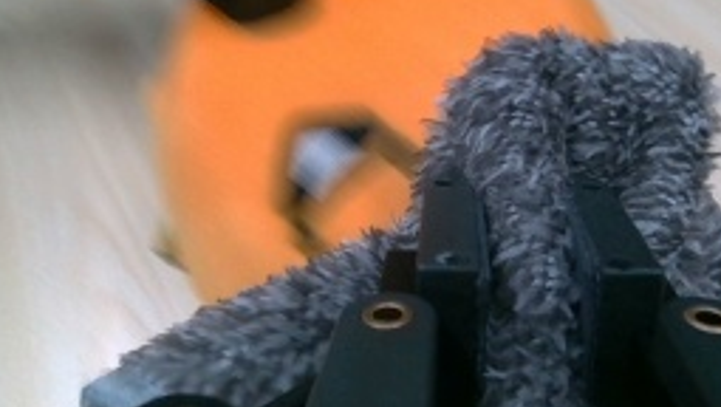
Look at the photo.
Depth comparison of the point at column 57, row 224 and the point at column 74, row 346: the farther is the point at column 57, row 224.
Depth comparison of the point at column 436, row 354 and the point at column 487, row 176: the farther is the point at column 487, row 176.
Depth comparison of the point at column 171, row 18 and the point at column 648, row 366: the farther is the point at column 171, row 18.
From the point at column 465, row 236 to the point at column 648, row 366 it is 27 millimetres.
